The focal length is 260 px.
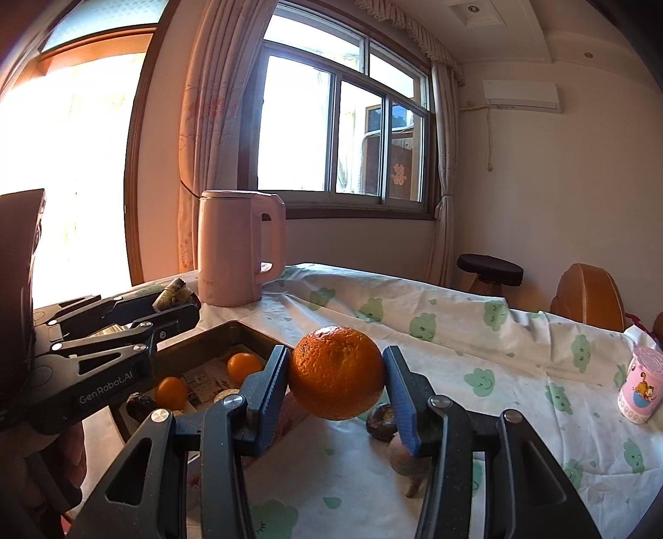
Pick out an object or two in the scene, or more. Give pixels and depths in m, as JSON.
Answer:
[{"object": "large orange", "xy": [337, 372], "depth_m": 0.099}]

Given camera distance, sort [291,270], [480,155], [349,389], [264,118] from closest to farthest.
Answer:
[349,389] < [291,270] < [264,118] < [480,155]

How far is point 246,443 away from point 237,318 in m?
0.376

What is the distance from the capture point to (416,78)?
1.809 metres

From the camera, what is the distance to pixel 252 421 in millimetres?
70

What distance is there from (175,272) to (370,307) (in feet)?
3.136

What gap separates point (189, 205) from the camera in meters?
0.883

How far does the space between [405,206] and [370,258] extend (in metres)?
0.626

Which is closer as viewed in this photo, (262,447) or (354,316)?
(262,447)

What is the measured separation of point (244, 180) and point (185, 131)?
0.396m

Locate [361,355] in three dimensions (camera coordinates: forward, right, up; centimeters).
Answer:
(10.5, 1.2, -3.0)

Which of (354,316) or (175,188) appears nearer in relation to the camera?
(354,316)

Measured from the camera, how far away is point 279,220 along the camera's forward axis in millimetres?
435

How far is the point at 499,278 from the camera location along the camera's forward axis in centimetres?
166.2

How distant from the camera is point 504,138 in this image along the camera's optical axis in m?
1.720

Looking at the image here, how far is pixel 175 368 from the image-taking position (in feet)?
0.814

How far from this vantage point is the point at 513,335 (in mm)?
312

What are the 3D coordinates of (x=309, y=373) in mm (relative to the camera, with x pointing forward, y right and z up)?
(101, -10, -36)
